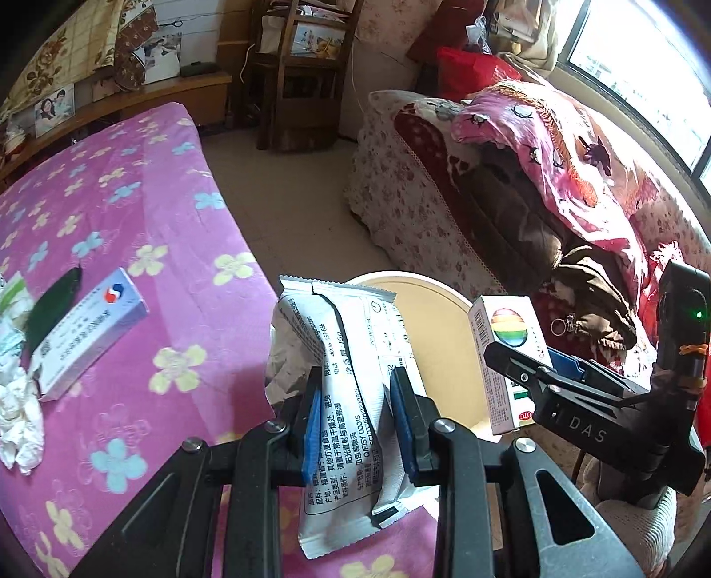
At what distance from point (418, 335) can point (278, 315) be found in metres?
0.328

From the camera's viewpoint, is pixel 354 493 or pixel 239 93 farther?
pixel 239 93

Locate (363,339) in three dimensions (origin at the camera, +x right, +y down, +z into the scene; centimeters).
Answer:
(0.4, 1.5, 12.3)

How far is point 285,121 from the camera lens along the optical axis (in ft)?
3.340

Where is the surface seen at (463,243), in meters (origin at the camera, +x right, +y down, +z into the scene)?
(0.246, -0.141, 0.575)

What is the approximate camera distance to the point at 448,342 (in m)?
0.399

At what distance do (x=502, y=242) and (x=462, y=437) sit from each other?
49.1cm

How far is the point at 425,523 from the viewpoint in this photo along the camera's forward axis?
0.128 metres

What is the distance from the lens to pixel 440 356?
1.375 feet

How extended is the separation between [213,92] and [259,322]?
1339 mm

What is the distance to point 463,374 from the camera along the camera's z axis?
1.253ft

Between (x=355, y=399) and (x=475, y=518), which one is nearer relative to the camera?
(x=475, y=518)

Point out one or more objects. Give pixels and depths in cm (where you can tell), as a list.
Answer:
- table (132, 214): 20.3 cm
- dark green wrapper (53, 306)
- blue-and-white box (89, 337)
- white wrapper (350, 400): 10.0 cm

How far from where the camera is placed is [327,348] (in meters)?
0.111

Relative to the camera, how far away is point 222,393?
14.6cm

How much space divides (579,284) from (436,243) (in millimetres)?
366

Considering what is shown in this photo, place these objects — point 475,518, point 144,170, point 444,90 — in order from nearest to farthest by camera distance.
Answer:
point 475,518 → point 144,170 → point 444,90

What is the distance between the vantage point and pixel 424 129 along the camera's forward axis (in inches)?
20.58
